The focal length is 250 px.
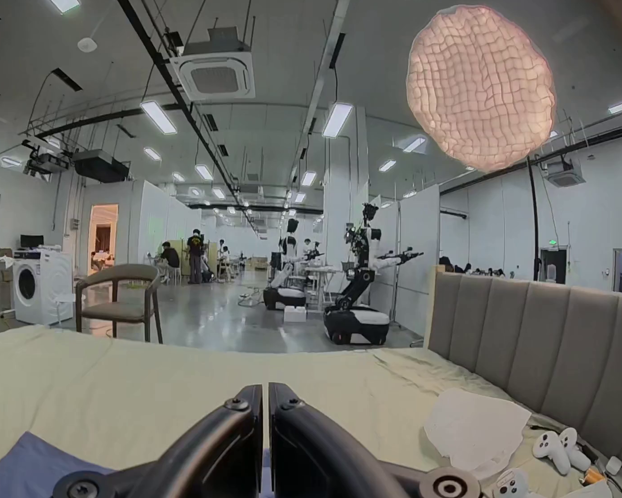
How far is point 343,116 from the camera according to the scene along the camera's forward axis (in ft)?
13.525

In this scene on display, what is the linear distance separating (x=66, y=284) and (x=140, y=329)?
3.586 ft

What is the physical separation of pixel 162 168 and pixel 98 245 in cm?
320.5

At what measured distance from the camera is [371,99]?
18.830ft

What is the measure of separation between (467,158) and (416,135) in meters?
7.096

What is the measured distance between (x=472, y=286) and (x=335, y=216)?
553.5cm

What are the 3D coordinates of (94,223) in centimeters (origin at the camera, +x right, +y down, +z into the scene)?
(-635.7, -95.7, 572.1)

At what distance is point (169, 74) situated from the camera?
291.3cm

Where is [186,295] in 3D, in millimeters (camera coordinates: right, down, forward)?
(-2588, 952, 4799)

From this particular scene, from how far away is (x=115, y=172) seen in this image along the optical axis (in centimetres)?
551.9

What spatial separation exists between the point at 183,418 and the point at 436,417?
1.848 ft

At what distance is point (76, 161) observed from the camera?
441.7cm

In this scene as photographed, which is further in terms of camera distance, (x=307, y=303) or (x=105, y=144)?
(x=105, y=144)

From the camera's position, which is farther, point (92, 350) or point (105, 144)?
point (105, 144)

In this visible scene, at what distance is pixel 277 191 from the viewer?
27.144 feet

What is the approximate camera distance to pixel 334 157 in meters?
6.397

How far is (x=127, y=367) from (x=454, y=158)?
1727mm

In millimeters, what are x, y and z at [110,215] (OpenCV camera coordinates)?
(-5748, -1146, 5807)

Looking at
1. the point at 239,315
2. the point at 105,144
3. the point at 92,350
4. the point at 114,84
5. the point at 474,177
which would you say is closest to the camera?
the point at 92,350

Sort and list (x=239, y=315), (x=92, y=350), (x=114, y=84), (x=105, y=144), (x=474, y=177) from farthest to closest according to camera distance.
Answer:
(x=474, y=177)
(x=105, y=144)
(x=114, y=84)
(x=239, y=315)
(x=92, y=350)

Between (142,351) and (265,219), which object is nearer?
(142,351)

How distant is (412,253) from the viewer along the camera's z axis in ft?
8.515

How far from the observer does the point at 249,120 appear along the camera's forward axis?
650.0 cm
